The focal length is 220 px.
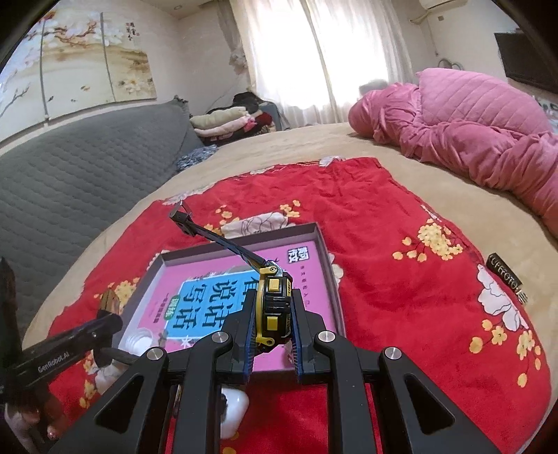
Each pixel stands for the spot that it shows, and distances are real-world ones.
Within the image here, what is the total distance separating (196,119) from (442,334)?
212.0cm

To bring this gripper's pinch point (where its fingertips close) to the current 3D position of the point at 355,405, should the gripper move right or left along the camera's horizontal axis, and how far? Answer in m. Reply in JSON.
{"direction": "right", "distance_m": 0.021}

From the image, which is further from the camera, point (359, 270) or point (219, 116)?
point (219, 116)

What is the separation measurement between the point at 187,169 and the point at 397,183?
1180mm

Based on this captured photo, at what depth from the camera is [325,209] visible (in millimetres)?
425

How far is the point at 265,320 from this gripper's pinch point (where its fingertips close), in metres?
0.033

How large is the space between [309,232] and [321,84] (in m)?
2.645

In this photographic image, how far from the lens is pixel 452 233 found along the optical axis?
26.6cm

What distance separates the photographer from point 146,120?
3.603ft

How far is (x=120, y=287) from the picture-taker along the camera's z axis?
353 mm

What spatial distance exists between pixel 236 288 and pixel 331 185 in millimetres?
354

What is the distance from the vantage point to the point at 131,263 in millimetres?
429

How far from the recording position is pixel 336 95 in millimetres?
2167

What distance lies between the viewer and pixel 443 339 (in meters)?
0.154

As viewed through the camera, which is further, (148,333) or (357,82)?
(357,82)

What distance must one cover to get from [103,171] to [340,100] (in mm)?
2622

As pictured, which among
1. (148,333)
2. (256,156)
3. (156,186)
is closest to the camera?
(148,333)

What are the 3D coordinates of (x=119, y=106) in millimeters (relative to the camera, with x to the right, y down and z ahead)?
(-1118, -954, 1017)

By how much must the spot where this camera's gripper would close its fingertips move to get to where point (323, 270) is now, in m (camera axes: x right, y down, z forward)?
(0.064, 0.005, 0.153)

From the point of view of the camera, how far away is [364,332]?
0.641 feet

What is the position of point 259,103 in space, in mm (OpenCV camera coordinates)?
(-182, -1664, 2267)

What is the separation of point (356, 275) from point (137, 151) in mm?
1288

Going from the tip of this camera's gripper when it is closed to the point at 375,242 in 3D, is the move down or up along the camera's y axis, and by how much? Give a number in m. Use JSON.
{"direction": "up", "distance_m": 0.032}

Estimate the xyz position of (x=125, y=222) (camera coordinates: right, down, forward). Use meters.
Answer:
(-0.603, -0.069, 0.720)

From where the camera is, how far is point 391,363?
57mm

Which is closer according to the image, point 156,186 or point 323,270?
point 323,270

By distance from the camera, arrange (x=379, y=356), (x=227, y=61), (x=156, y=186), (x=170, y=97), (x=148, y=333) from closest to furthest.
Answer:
1. (x=379, y=356)
2. (x=148, y=333)
3. (x=156, y=186)
4. (x=170, y=97)
5. (x=227, y=61)
